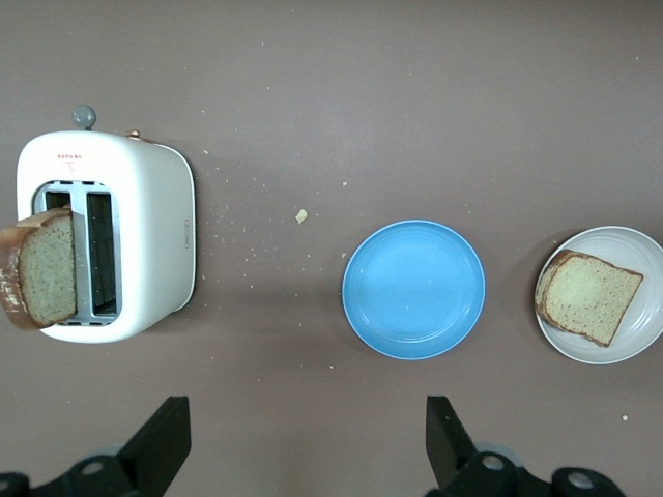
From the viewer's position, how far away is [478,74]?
1.768 feet

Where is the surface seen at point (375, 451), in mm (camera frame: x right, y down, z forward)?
(62, 306, 613)

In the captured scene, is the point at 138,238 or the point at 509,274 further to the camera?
the point at 509,274

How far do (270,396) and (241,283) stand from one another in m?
0.177

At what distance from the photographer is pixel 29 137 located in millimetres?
547

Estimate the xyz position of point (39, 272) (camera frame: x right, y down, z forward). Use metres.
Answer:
(-0.269, 0.018, 0.363)

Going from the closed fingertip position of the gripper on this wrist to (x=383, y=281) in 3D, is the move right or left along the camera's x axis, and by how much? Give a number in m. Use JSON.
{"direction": "right", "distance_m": 0.080}

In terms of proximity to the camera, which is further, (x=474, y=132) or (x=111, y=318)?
(x=474, y=132)

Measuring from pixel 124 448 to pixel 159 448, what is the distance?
11 millimetres

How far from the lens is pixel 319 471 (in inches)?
24.30

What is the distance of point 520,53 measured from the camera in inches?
21.08

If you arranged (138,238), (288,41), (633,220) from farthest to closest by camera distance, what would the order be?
(633,220) > (288,41) > (138,238)

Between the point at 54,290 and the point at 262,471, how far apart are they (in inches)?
16.28

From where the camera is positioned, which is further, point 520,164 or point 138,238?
point 520,164

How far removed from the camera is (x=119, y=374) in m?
0.595

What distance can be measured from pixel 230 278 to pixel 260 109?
238 millimetres

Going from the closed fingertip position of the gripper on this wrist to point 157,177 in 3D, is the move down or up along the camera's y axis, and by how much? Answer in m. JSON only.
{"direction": "up", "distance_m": 0.145}

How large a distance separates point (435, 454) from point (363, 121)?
48.1 cm

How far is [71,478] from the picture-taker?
99 millimetres

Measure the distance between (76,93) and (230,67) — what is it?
21.3 centimetres

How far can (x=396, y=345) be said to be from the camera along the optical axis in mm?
579

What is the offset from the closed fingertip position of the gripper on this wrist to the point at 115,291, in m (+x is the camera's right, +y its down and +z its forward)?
(-0.237, -0.019, 0.285)

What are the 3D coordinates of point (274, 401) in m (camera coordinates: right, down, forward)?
(-0.091, 0.223, 0.601)

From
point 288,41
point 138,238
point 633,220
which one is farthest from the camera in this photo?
point 633,220

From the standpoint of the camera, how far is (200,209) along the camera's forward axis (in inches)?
22.13

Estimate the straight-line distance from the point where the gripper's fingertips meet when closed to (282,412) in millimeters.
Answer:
480

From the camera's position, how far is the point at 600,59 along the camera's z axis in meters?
0.537
